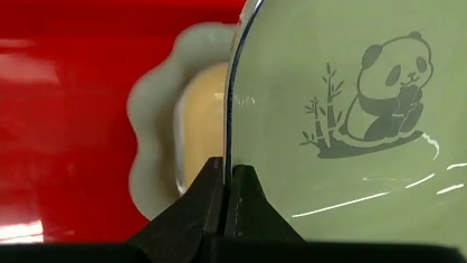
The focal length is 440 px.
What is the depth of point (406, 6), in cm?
15.4
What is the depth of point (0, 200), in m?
0.349
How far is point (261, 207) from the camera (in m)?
0.100
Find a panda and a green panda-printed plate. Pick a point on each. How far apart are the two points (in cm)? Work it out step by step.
Panda: at (384, 112), depth ~ 17.6 cm
Green panda-printed plate: at (419, 64), depth ~ 17.0 cm
Gap in the image plane ~ 2.2 cm
Depth gap = 17.6 - 17.0 = 0.6 cm
Straight-line distance = sqrt(gap in the image plane**2 + depth gap**2) = sqrt(2.2**2 + 0.6**2) = 2.3 cm
